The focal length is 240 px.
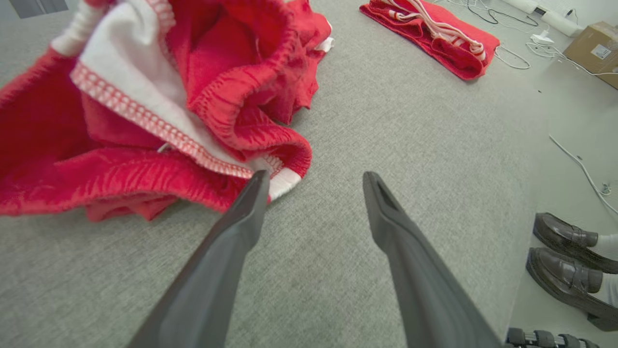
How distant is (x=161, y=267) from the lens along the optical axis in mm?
103

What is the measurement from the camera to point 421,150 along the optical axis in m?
0.193

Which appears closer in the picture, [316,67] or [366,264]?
[366,264]

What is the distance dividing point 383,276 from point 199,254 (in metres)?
0.101

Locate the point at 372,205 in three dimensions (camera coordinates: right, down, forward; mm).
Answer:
(25, 15, 91)

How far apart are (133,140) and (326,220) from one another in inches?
3.97

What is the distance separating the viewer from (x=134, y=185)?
0.091 meters

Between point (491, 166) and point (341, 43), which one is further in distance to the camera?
point (341, 43)

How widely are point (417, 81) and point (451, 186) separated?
0.134 m

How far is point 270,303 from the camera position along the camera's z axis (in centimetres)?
10.6

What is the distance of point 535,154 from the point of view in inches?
9.65

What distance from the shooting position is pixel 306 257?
12.2 cm

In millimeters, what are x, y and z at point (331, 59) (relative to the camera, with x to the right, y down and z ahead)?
(23, -109, 240)

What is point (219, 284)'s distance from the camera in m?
0.063

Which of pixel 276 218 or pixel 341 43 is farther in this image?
pixel 341 43

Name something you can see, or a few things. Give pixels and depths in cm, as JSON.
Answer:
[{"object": "shoes", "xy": [565, 261], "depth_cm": 55.3}]

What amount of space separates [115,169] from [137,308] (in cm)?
5.7

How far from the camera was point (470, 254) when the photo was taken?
0.154 metres
